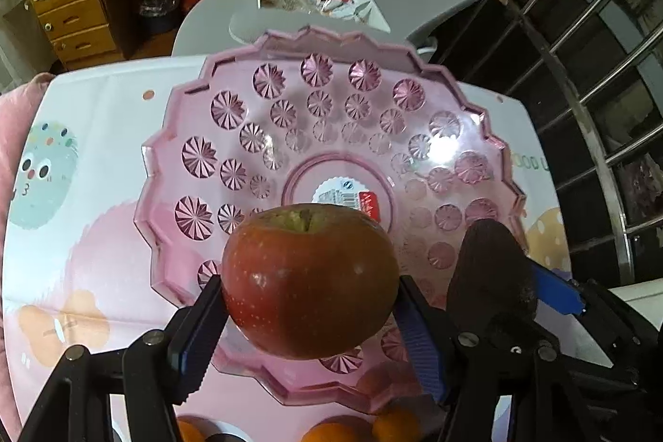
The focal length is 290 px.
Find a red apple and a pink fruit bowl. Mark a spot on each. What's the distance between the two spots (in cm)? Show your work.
Red apple: pixel (309, 283), depth ≈ 7.9 cm
Pink fruit bowl: pixel (233, 174), depth ≈ 21.0 cm
Gap in the image plane ≈ 7.1 cm
Depth gap = 21.0 − 7.9 = 13.1 cm
Total distance = √(gap in the image plane² + depth gap²) = √(7.1² + 13.1²) = 14.9 cm
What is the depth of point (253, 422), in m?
0.17
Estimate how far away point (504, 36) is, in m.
0.45
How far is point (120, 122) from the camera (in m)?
0.23
